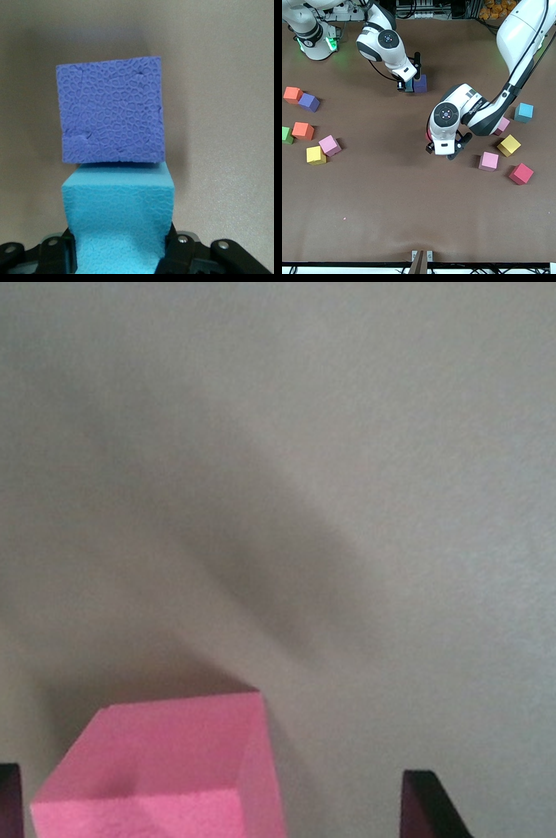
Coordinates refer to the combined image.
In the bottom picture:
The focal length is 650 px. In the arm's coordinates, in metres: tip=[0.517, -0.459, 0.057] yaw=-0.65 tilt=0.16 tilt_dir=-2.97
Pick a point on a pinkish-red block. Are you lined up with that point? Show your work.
Pinkish-red block: pixel (165, 835)
Going straight down, the gripper lands at: (218, 783)
Error right in the picture ≈ -0.014 m
Error up in the picture ≈ -0.013 m
Picture right, in the arm's axes = (cos(yaw), sin(yaw)) = (cos(-0.65), sin(-0.65)) = (0.796, -0.605)
Picture up, in the arm's axes = (-sin(yaw), cos(yaw)) = (0.605, 0.796)
Move = error right × picture right + error up × picture up = -0.014 × (0.796, -0.605) + (-0.013) × (0.605, 0.796) = (-0.019, -0.002) m
Target = tip + move = (0.517, -0.459) + (-0.019, -0.002) = (0.498, -0.461) m
Distance to move = √((-0.019)² + (-0.002)²) = 0.019 m
Lined up (within 0.02 m)? 0.019 < 0.02, so yes
